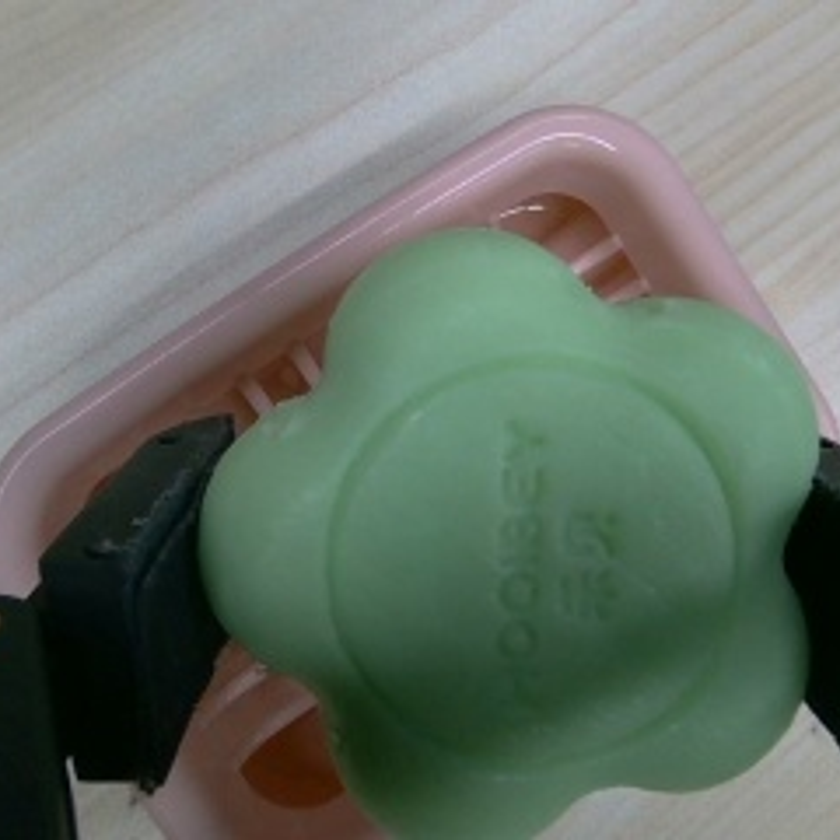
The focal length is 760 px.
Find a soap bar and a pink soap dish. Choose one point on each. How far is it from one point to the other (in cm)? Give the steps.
Soap bar: at (495, 523), depth ≈ 7.1 cm
Pink soap dish: at (568, 180), depth ≈ 12.6 cm
Offset in the image plane ≈ 5.3 cm
Depth offset = 12.6 - 7.1 = 5.5 cm
Total distance = √(offset in the image plane² + depth offset²) = √(5.3² + 5.5²) = 7.6 cm
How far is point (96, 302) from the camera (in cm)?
14.1
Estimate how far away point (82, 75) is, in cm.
14.1
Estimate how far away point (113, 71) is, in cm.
14.1
